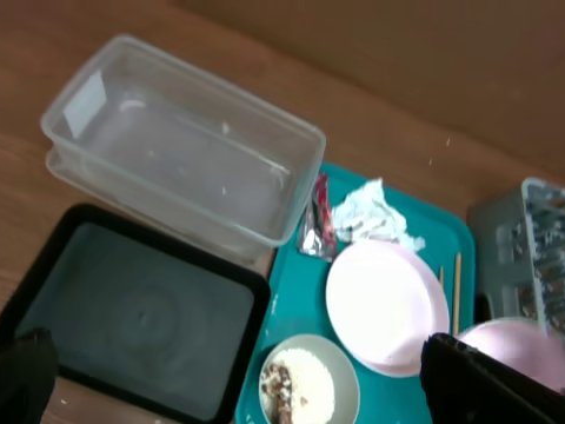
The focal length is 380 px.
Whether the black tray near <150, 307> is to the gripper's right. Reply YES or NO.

NO

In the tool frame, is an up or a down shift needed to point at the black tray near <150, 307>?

down

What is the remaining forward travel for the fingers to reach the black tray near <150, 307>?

0.299 meters

